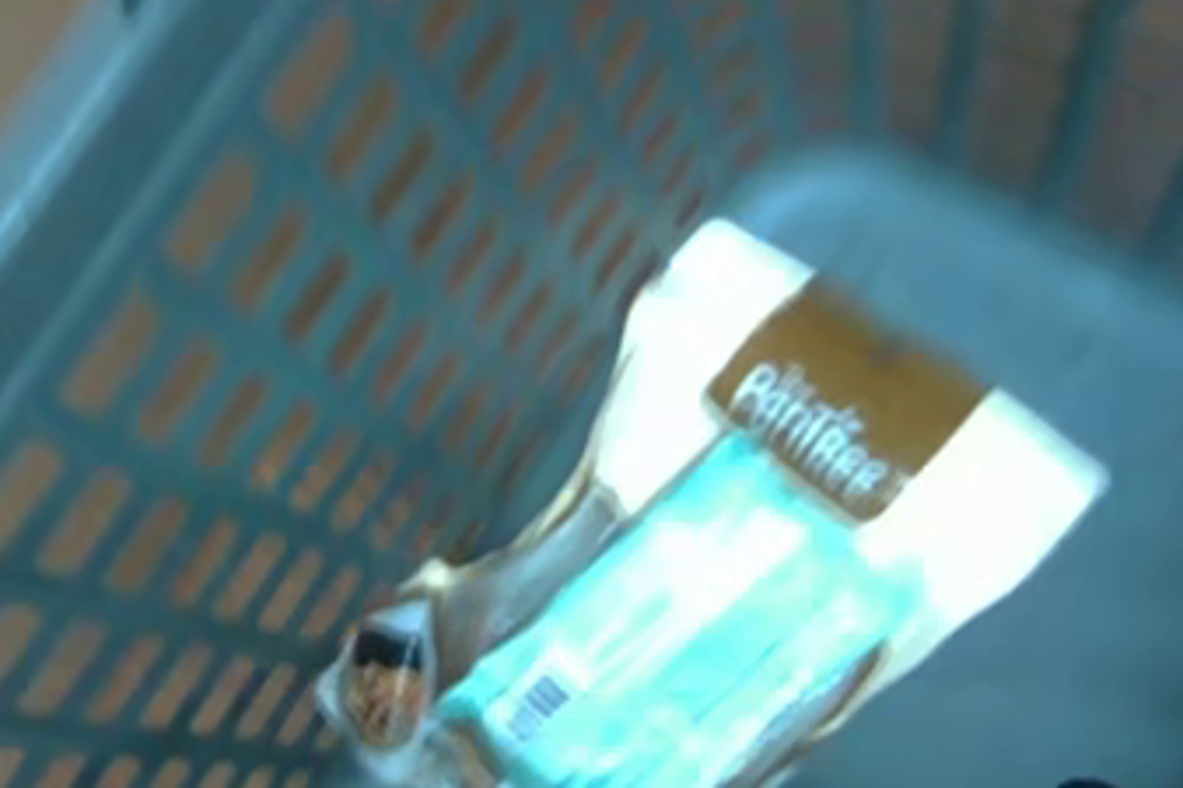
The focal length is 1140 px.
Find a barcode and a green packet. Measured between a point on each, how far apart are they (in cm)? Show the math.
Barcode: pixel (540, 702), depth ≈ 33.7 cm
Green packet: pixel (680, 656), depth ≈ 33.1 cm
Difference in the image plane ≈ 4.3 cm
Depth difference = 33.7 - 33.1 = 0.6 cm
Total distance = √(difference in the image plane² + depth difference²) = √(4.3² + 0.6²) = 4.3 cm
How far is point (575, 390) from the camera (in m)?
0.391
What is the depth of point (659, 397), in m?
0.371
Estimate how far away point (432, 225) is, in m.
0.284
